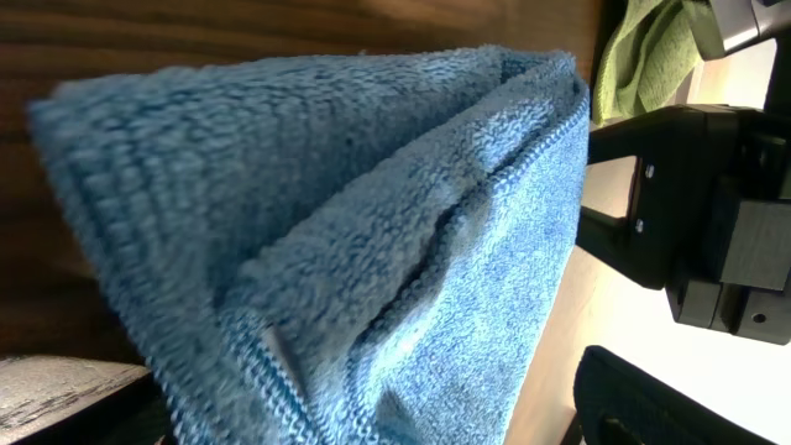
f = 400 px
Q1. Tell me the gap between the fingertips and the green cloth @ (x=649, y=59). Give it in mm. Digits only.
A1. 338

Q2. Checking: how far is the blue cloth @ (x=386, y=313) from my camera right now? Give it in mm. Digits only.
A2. 86

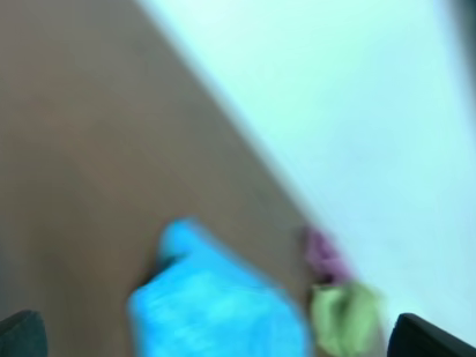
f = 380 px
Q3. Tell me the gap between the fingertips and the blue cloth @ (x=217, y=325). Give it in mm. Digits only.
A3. 302

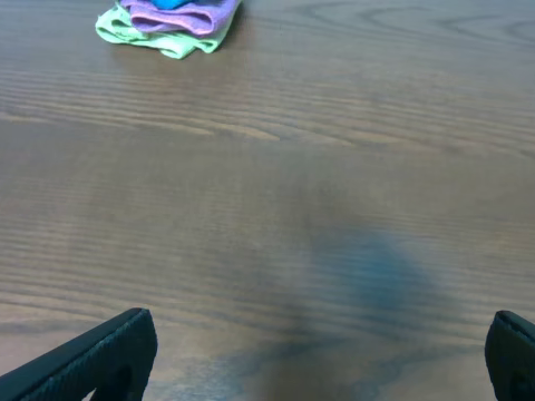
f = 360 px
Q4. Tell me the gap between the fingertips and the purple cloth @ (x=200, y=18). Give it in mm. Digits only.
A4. 392

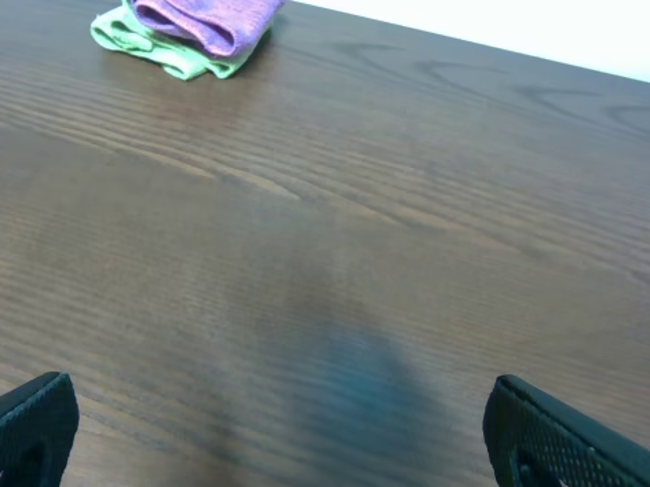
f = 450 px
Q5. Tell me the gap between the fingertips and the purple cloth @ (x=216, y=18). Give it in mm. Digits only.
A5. 354

